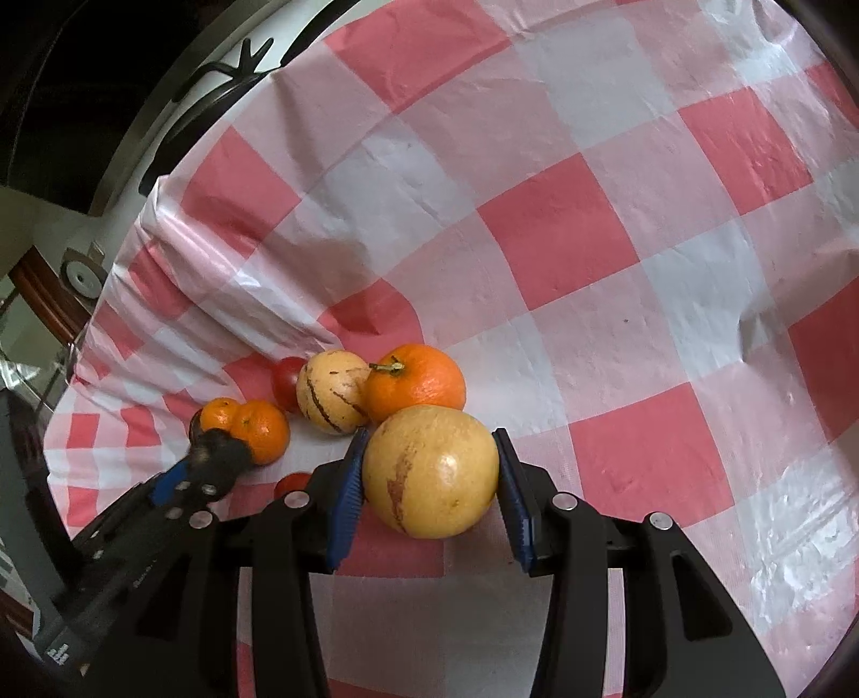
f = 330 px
Tell me how wide the pale yellow melon-like fruit seen at (430,471) is. No need to be exact. Answer: 4 cm.
what is distance between the pink-checked plastic tablecloth seen at (558,241) and the pale yellow melon-like fruit seen at (430,471)
No need to be exact. Answer: 11 cm.
